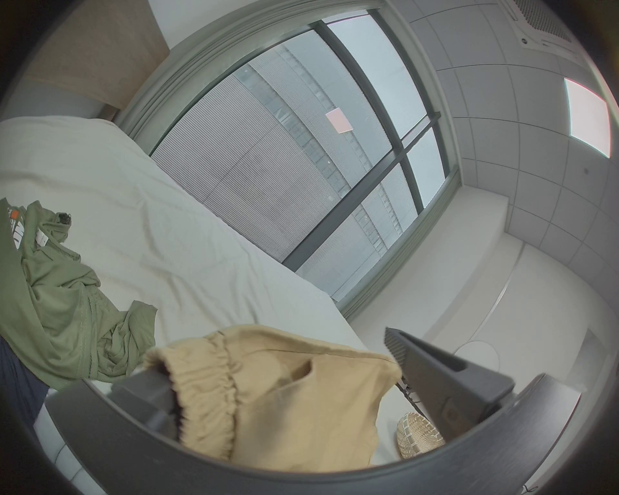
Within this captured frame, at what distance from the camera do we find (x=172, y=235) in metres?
0.392

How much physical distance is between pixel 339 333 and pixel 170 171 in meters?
1.517

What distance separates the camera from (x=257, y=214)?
4.199 feet

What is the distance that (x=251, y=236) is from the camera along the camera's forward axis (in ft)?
4.398

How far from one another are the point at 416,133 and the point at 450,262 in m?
1.524

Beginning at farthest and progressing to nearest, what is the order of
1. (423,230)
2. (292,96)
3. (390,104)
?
(423,230) > (390,104) > (292,96)

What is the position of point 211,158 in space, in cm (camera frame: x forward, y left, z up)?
(97.7, 68.0, 62.3)

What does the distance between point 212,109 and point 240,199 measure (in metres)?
0.695

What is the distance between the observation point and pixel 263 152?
3.619 ft

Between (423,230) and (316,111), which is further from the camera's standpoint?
(423,230)

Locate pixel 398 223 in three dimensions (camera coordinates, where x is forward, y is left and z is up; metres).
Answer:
(1.893, -1.106, 0.305)

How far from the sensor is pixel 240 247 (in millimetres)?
788

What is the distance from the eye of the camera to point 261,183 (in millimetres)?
1195

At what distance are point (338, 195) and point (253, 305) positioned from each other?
4.287 feet

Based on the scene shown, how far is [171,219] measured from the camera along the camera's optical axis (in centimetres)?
44.4

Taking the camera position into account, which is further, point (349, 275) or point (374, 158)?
point (349, 275)

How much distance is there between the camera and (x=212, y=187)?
1.058m

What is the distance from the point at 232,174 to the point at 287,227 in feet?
2.035

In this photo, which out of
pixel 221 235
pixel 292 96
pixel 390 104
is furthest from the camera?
pixel 390 104

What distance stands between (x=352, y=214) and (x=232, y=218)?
1.068 meters

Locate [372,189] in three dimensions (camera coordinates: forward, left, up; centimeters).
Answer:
(146.5, -59.2, 54.5)

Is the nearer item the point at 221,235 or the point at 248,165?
the point at 221,235

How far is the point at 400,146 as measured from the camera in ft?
4.776
